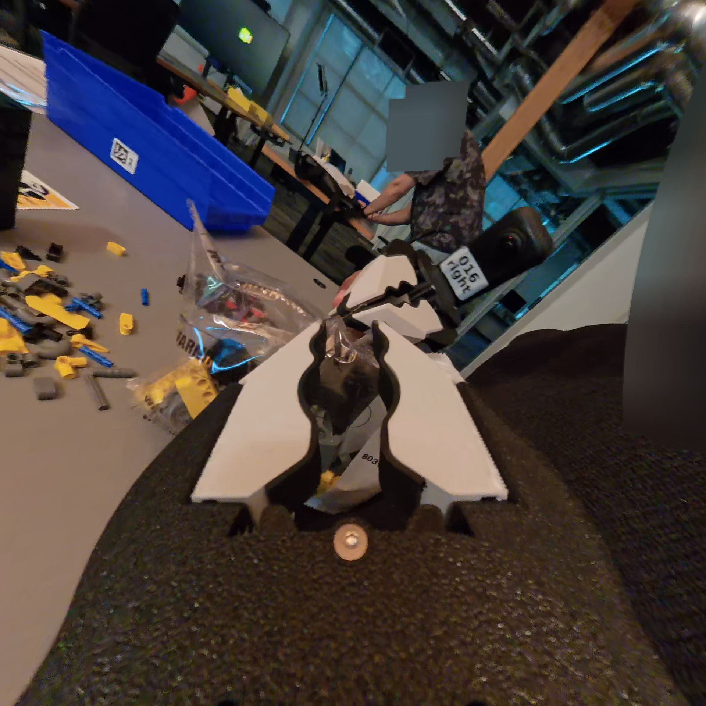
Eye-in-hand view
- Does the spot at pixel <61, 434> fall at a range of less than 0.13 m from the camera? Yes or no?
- No
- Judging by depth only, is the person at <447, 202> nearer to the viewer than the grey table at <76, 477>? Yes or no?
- No
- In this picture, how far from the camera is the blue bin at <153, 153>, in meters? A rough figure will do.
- 0.43 m
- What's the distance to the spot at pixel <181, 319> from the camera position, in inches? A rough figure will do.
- 6 in
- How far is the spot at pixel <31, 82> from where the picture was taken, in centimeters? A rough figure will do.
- 50 cm
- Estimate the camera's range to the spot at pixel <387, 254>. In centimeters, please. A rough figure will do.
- 20 cm
